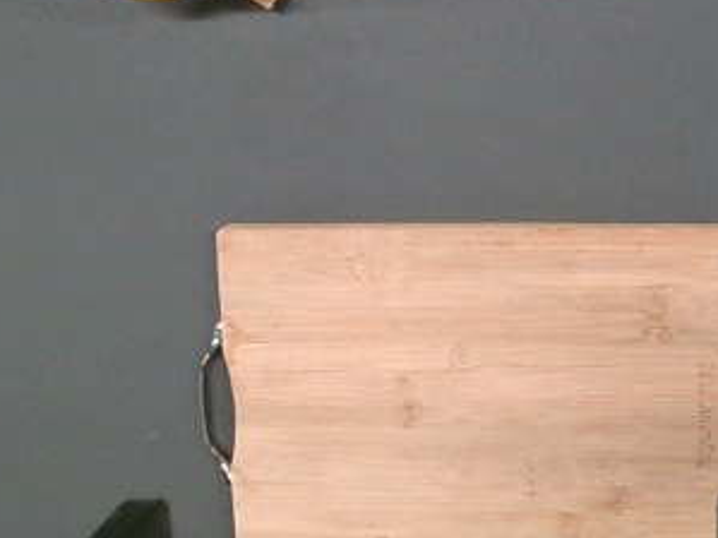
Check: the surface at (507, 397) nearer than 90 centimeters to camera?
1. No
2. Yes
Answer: 2
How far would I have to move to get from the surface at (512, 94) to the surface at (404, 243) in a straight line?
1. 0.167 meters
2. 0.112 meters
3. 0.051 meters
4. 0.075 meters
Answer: 2
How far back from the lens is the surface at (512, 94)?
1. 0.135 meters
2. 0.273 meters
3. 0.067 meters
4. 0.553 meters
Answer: 4
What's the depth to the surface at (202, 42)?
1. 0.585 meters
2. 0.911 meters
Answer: 1
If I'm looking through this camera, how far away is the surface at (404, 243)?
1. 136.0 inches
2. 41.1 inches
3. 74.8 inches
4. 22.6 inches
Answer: 4
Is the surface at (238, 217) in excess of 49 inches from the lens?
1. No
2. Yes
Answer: 1
